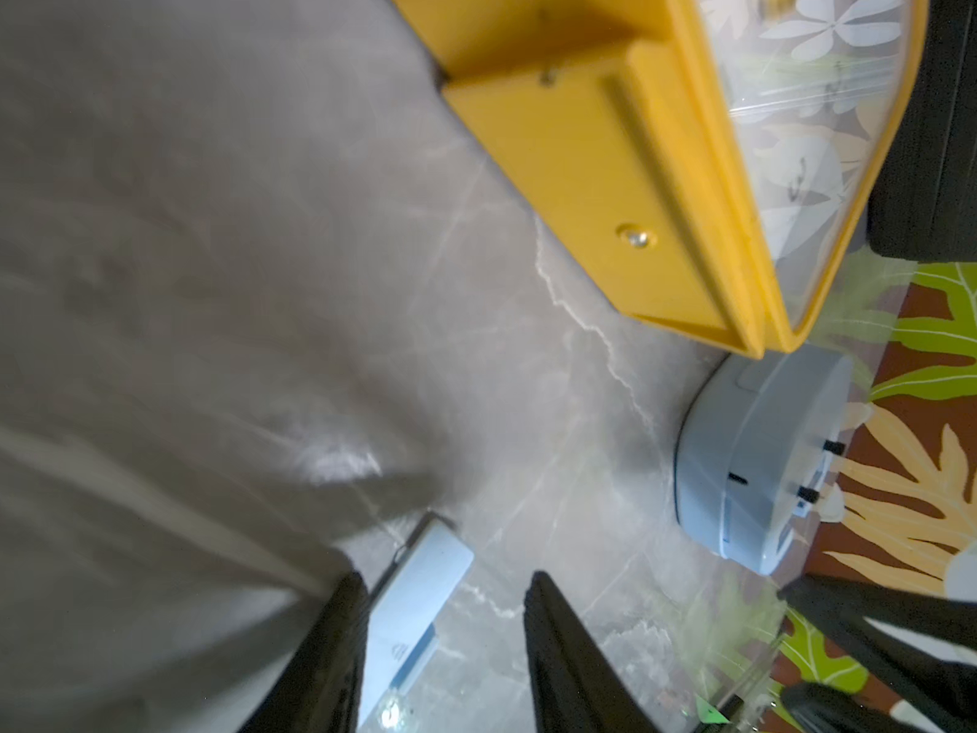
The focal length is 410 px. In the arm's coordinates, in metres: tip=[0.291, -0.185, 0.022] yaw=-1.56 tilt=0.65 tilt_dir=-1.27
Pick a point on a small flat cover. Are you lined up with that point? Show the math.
Small flat cover: pixel (419, 575)
Spot straight below the gripper: (416, 567)
Gap right in the picture: about 0.001 m
Gap up in the picture: about -0.003 m
Picture right, in the arm's axes = (cos(yaw), sin(yaw)) = (cos(-1.56), sin(-1.56)) = (0.011, -1.000)
Picture up, in the arm's axes = (-sin(yaw), cos(yaw)) = (1.000, 0.011)
Move = gap right * picture right + gap up * picture up = 0.001 * (0.011, -1.000) + (-0.003) * (1.000, 0.011) = (-0.003, -0.001) m
Target = tip + move = (0.291, -0.185) + (-0.003, -0.001) = (0.288, -0.186) m
Length of the move = sqrt((-0.003)^2 + (-0.001)^2) = 0.003 m
Lined up (within 0.02 m)? 0.003 < 0.02, so yes
